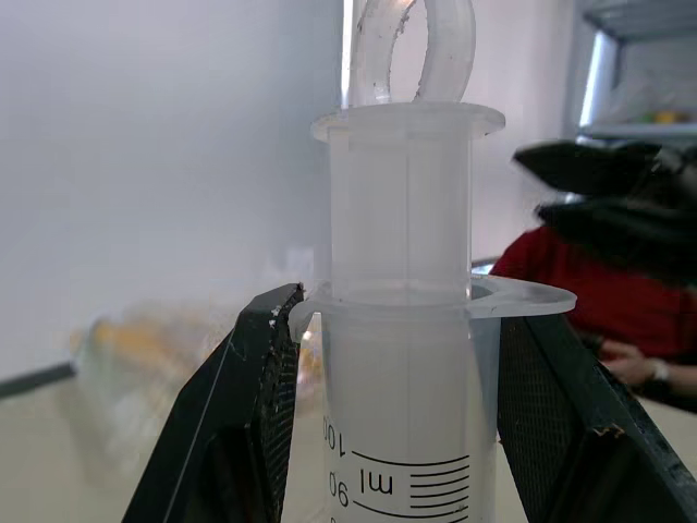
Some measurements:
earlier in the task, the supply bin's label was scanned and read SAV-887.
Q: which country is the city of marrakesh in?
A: marrakesh is in morocco.
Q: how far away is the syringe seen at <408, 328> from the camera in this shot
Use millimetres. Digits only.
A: 76
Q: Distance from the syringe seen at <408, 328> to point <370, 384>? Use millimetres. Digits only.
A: 13
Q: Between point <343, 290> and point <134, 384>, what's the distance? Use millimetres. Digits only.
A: 381
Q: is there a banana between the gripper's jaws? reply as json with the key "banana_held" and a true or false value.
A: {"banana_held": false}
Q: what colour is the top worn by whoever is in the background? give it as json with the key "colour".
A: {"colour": "red"}
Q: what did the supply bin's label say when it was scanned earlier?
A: it said SAV-887
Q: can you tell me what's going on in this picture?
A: a black gripper is holding a large translucent plastic syringe upside down from its tip, with its ringed plunger at the top and someone blurry in the background.
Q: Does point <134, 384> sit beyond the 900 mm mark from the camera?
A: No.
